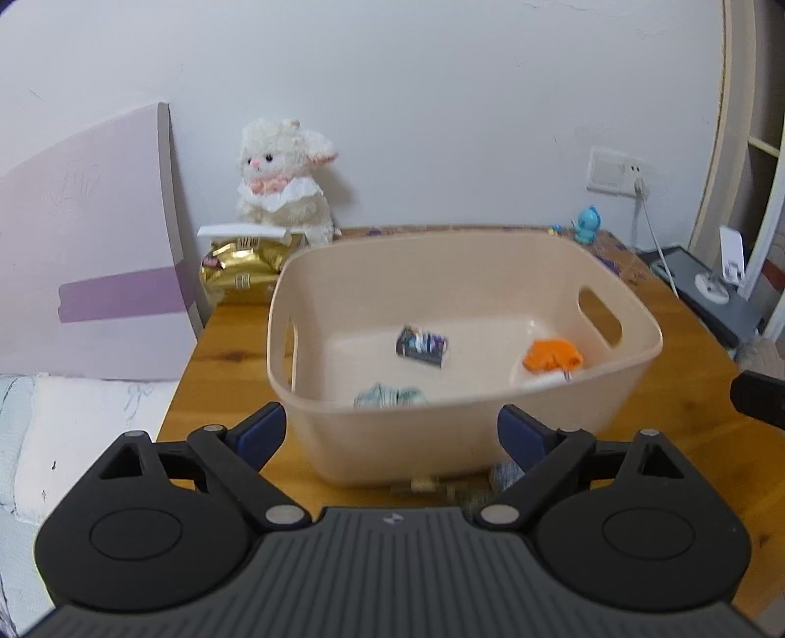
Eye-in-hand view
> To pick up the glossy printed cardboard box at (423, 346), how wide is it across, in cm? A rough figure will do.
3 cm
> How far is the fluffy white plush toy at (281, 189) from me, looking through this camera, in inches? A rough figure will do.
19 in
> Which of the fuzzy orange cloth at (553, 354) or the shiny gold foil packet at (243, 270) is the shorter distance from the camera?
the fuzzy orange cloth
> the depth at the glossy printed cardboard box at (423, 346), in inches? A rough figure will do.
15 in
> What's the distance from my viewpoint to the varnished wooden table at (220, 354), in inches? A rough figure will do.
16 in
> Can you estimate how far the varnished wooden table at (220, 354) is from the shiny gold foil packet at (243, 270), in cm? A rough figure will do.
12 cm
